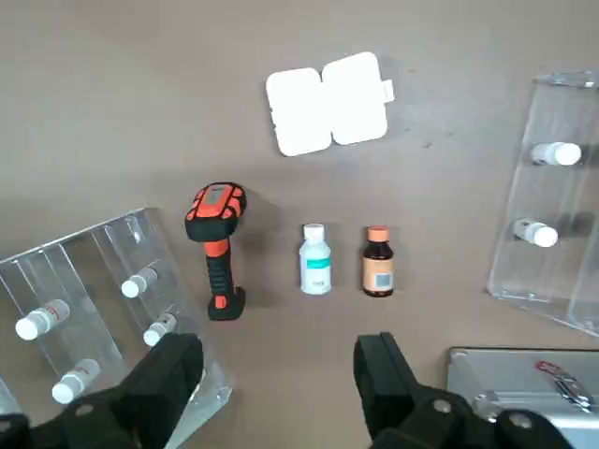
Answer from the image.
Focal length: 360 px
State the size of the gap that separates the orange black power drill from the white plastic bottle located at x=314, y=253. 82 mm
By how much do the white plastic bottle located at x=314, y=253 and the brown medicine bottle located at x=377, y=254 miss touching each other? 48 mm
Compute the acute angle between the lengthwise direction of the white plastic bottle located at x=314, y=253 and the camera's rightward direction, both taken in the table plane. 89 degrees
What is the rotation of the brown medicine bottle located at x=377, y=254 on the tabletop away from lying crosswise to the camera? 88 degrees
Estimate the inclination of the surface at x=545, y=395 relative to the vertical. 1 degree
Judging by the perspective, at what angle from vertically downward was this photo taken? 14 degrees
